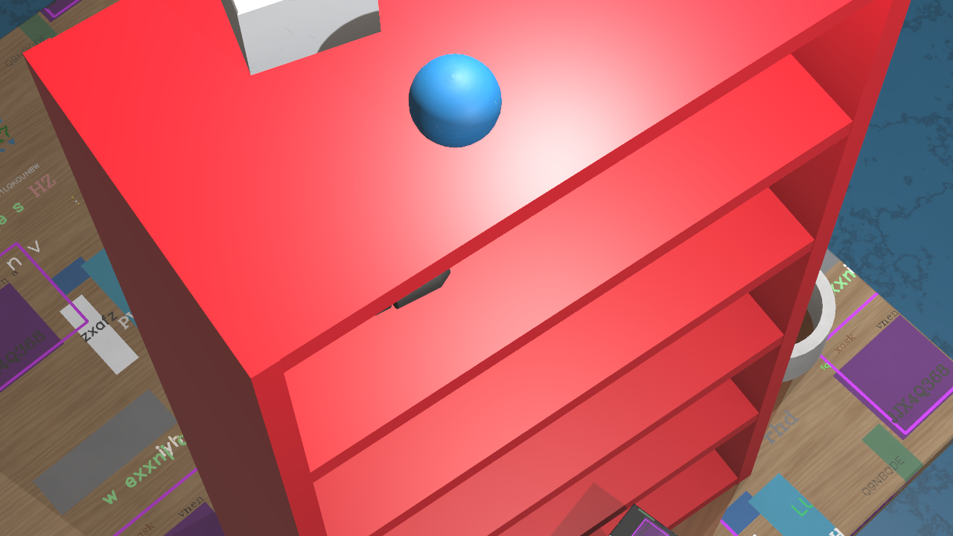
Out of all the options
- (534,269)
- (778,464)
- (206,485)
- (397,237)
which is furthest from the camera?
(778,464)

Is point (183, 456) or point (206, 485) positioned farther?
point (183, 456)

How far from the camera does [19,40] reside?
166.3 cm

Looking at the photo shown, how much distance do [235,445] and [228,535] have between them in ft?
1.467

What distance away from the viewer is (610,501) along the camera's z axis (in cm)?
131.0

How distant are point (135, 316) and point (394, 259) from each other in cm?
32.6

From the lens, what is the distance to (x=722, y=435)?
1.331 meters

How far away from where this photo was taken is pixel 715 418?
133.6 centimetres

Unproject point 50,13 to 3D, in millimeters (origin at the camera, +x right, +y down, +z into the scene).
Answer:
(-377, -225, 1675)

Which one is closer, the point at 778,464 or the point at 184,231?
the point at 184,231

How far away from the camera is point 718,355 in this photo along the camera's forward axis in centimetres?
121.2

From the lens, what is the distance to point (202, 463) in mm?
1245

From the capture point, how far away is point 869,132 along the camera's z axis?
7.765 ft

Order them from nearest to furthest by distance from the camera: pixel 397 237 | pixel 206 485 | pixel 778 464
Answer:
pixel 397 237, pixel 206 485, pixel 778 464

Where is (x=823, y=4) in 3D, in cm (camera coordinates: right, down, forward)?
(15.5, -11.8, 84.9)

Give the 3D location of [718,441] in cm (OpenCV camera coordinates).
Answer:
(17.0, 12.2, 133.1)

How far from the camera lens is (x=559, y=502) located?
51.59 inches

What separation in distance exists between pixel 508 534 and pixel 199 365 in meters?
0.436

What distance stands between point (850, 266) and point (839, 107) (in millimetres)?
1333

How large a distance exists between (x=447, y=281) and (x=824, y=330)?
1.999ft

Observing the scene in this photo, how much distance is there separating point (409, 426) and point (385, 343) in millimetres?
135

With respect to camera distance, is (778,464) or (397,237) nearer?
(397,237)

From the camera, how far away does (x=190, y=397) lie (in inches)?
41.65
